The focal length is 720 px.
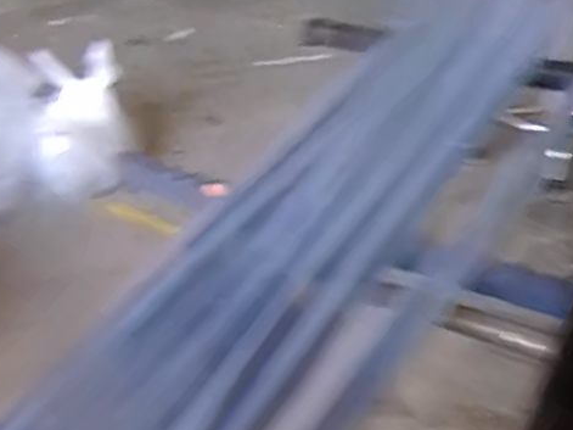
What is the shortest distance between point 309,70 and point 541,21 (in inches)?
30.74

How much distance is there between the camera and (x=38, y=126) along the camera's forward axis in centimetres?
147.7

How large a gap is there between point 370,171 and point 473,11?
1.667ft

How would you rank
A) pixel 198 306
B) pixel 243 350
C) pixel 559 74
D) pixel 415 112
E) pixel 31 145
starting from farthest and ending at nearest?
pixel 31 145 > pixel 559 74 > pixel 415 112 > pixel 198 306 > pixel 243 350

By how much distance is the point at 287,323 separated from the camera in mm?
547

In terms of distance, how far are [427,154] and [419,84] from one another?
17.3 centimetres

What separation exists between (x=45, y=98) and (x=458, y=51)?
3.143 ft

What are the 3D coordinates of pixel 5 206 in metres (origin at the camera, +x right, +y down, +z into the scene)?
(-0.616, -0.020, 1.512)

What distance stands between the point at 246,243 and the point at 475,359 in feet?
2.263

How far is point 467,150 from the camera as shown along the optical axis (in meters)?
0.774

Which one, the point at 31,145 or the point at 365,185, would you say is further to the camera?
the point at 31,145

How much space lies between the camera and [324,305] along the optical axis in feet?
1.884

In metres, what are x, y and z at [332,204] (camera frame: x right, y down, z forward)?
(0.042, -0.010, 0.689)

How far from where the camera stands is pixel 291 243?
2.078 ft

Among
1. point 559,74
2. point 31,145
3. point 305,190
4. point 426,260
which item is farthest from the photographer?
point 31,145

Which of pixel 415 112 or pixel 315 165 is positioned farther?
pixel 415 112

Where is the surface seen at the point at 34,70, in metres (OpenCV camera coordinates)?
(-0.538, -0.311, 1.486)

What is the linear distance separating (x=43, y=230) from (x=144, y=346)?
1.091 meters

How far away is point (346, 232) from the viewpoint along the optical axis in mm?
656

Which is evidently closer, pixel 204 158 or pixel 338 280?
pixel 338 280

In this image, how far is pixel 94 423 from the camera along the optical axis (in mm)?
478

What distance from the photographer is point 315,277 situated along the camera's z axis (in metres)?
0.597

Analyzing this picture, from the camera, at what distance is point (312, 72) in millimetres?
1821
